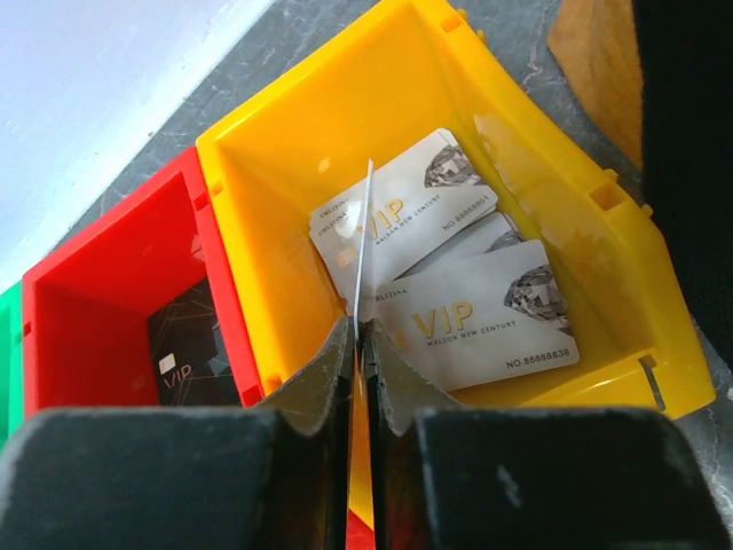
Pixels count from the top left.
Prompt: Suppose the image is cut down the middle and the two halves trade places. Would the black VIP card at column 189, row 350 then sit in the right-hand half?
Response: yes

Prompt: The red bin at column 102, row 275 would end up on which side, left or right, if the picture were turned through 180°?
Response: right

